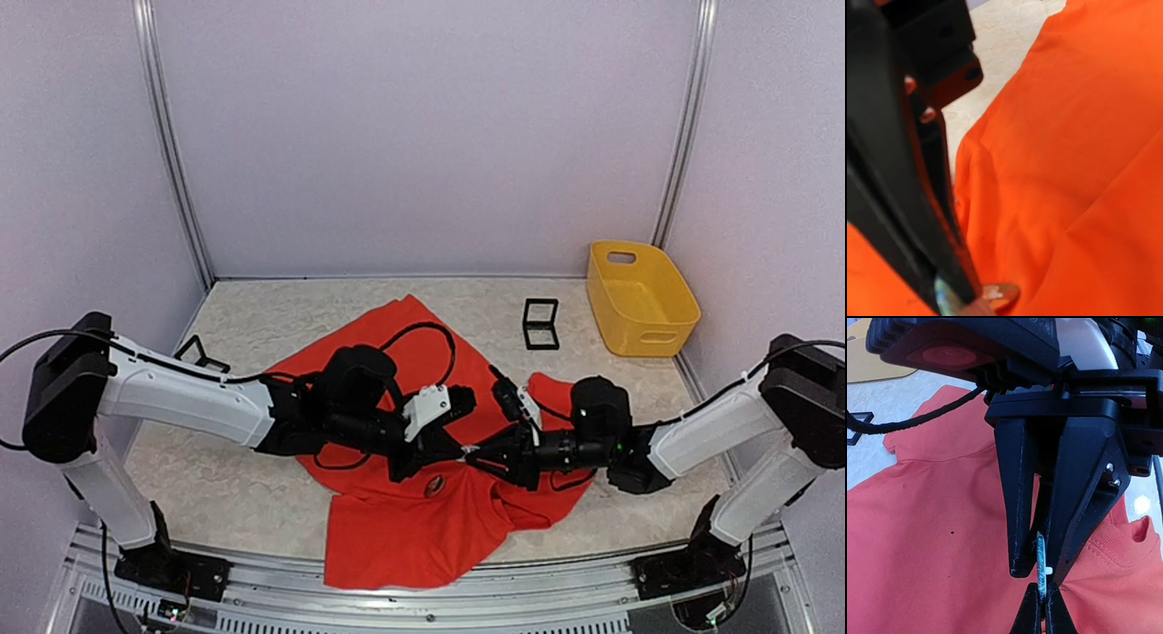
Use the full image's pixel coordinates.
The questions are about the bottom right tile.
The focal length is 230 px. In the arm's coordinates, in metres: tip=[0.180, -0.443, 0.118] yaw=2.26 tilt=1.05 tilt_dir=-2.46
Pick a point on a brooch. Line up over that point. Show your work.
Brooch: at (1040, 558)
Spot straight below the gripper: (1043, 603)
Error right in the image ~ 0.000 m
Error up in the image ~ 0.013 m
Image right, in the arm's axes = (cos(yaw), sin(yaw)) = (cos(2.26), sin(2.26)) = (-0.636, 0.772)
Image up, in the arm's axes = (-sin(yaw), cos(yaw)) = (-0.772, -0.636)
Move = error right * image right + error up * image up = 0.000 * (-0.636, 0.772) + 0.013 * (-0.772, -0.636) = (-0.010, -0.008) m
New position = tip + move = (0.180, -0.443) + (-0.010, -0.008) = (0.170, -0.451) m
Distance to move = sqrt((-0.010)**2 + (-0.008)**2) = 0.013 m
Lined up before the move (within 0.02 m)? 0.013 < 0.02, so yes
